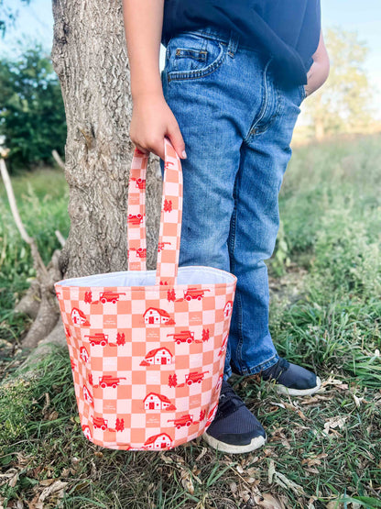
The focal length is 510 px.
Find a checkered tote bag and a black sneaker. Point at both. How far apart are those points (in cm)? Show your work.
Checkered tote bag: pixel (148, 333), depth ≈ 82.4 cm
Black sneaker: pixel (234, 426), depth ≈ 100.3 cm
Gap in the image plane ≈ 25.8 cm
Depth gap = 100.3 - 82.4 = 17.9 cm
Distance = √(gap in the image plane² + depth gap²) = √(25.8² + 17.9²) = 31.4 cm
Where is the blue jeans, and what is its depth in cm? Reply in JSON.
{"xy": [232, 172], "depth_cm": 95.1}
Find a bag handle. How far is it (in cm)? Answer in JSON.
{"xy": [166, 215], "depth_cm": 84.1}
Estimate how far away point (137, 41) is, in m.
0.83
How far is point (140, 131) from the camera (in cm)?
84.8
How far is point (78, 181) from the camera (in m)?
1.20
